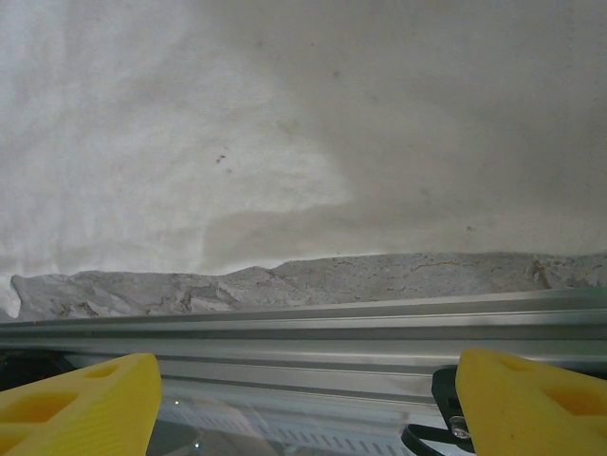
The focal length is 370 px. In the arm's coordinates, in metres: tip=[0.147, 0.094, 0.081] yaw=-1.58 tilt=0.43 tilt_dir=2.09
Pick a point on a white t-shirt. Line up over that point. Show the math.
White t-shirt: pixel (285, 123)
Going straight down, the gripper lands at: (374, 211)
Offset right in the image ≈ -0.037 m
Offset up in the image ≈ 0.032 m
Image right, in the arm's axes = (cos(yaw), sin(yaw)) = (cos(-1.58), sin(-1.58)) = (-0.009, -1.000)
Image up, in the arm's axes = (-sin(yaw), cos(yaw)) = (1.000, -0.009)
Move = offset right · image right + offset up · image up = -0.037 · (-0.009, -1.000) + 0.032 · (1.000, -0.009) = (0.032, 0.037) m
New position = tip + move = (0.147, 0.094) + (0.032, 0.037) = (0.179, 0.131) m
Length of the move = √(0.032² + 0.037²) = 0.049 m
Already lined up (within 0.02 m)? 0.049 ≥ 0.02, so no
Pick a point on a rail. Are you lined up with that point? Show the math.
Rail: pixel (313, 328)
Going straight down, the gripper lands at: (374, 211)
Offset right in the image ≈ -0.029 m
Offset up in the image ≈ -0.093 m
Image right, in the arm's axes = (cos(yaw), sin(yaw)) = (cos(-1.58), sin(-1.58)) = (-0.009, -1.000)
Image up, in the arm's axes = (-sin(yaw), cos(yaw)) = (1.000, -0.009)
Move = offset right · image right + offset up · image up = -0.029 · (-0.009, -1.000) + (-0.093) · (1.000, -0.009) = (-0.093, 0.030) m
New position = tip + move = (0.147, 0.094) + (-0.093, 0.030) = (0.054, 0.124) m
Length of the move = √((-0.093)² + 0.030²) = 0.098 m
Lined up (within 0.02 m)? 0.098 ≥ 0.02, so no
